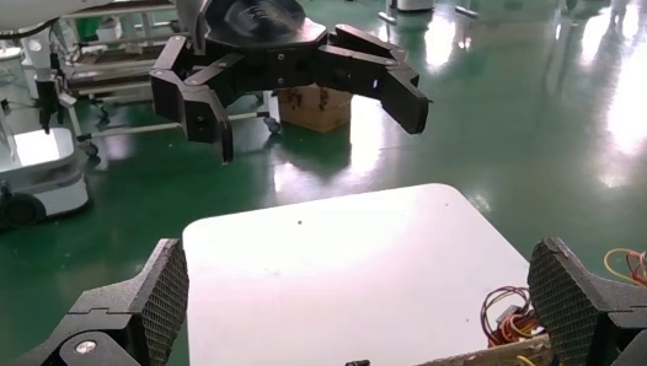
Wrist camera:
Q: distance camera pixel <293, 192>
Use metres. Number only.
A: 2.506
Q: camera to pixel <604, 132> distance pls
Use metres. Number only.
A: 2.922
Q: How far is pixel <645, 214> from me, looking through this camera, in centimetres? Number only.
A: 221.8
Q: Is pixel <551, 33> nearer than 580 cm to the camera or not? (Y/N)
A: Y.
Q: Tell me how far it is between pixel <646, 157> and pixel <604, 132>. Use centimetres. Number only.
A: 32.3
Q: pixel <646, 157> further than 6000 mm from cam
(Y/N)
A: N.
